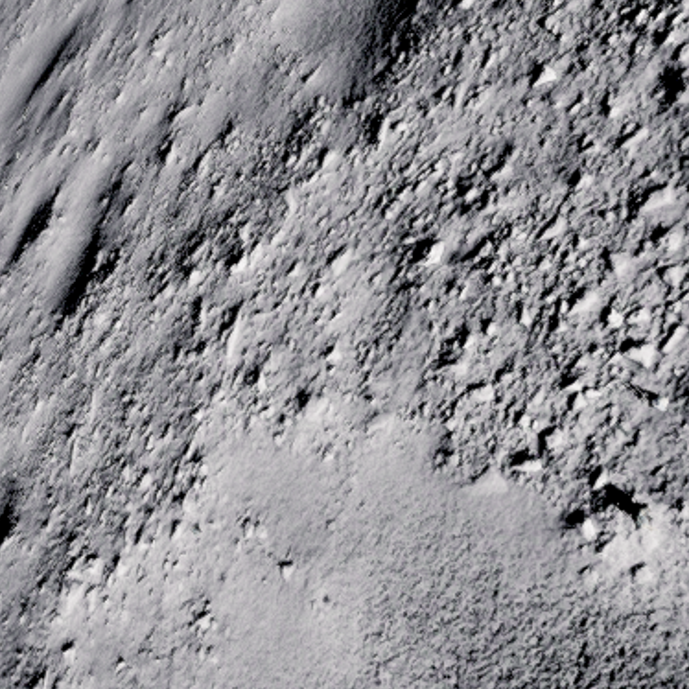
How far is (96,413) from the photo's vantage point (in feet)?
8.99

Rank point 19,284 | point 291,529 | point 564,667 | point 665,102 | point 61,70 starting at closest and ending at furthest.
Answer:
point 564,667 → point 665,102 → point 291,529 → point 19,284 → point 61,70

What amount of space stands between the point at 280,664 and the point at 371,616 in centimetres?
35

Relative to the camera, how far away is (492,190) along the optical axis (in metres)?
1.78

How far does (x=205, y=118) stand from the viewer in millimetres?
2903

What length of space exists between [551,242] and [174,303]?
1654 millimetres

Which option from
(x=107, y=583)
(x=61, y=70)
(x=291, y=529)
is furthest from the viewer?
(x=61, y=70)

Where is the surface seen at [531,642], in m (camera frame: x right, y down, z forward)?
(0.41, 0.66, 1.45)

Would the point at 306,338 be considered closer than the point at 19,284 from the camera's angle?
Yes

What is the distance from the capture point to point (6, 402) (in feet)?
11.0

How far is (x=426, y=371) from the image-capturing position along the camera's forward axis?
5.80 feet

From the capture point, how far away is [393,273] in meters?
1.92

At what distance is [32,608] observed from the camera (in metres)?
2.61

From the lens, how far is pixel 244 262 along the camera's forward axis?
2388mm

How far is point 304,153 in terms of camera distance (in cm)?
234

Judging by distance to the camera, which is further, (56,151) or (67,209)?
(56,151)

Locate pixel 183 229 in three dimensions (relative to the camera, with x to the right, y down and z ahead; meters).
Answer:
(-0.78, -0.56, 2.74)

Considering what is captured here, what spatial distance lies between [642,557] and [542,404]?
38 cm

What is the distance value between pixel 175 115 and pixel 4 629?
267 cm

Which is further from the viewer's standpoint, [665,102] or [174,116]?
[174,116]

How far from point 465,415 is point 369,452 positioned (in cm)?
32

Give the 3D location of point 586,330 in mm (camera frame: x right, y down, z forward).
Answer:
(596, -44, 1533)

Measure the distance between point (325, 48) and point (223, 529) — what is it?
78.3 inches
